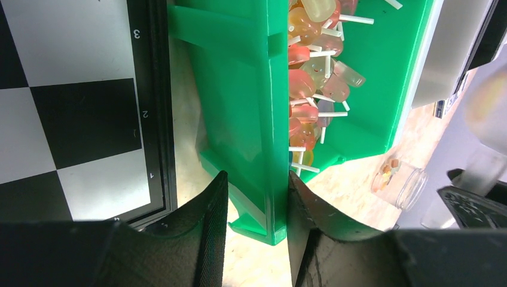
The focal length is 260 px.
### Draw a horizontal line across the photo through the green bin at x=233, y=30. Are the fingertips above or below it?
below

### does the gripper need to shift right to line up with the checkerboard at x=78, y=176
no

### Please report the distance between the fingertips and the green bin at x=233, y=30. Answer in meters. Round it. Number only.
0.08

